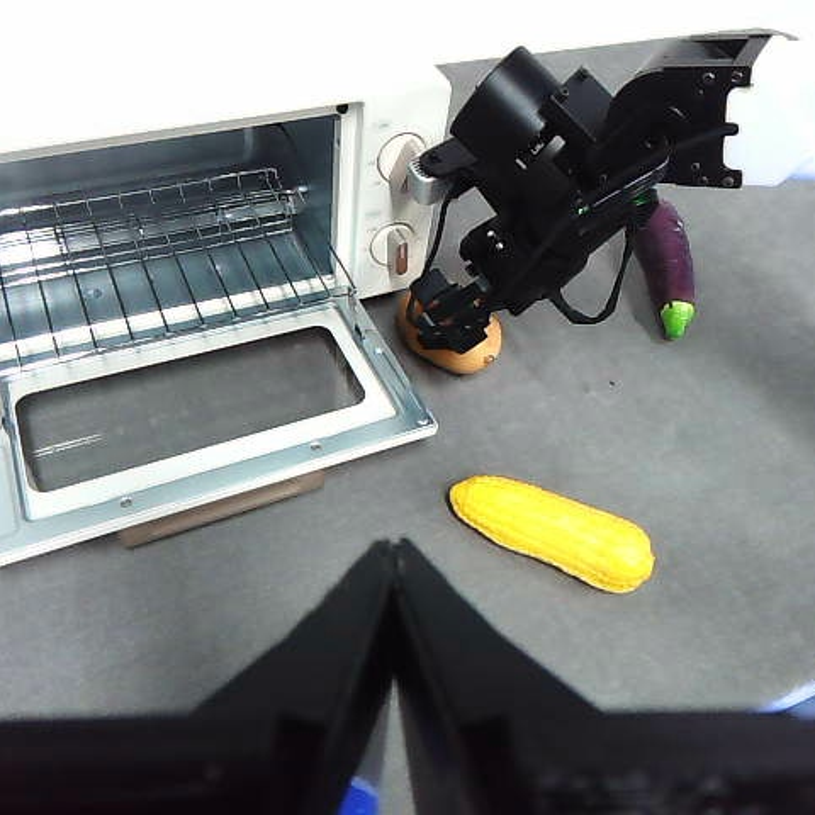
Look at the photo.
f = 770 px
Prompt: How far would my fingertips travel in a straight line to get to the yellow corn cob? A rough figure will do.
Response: approximately 383mm

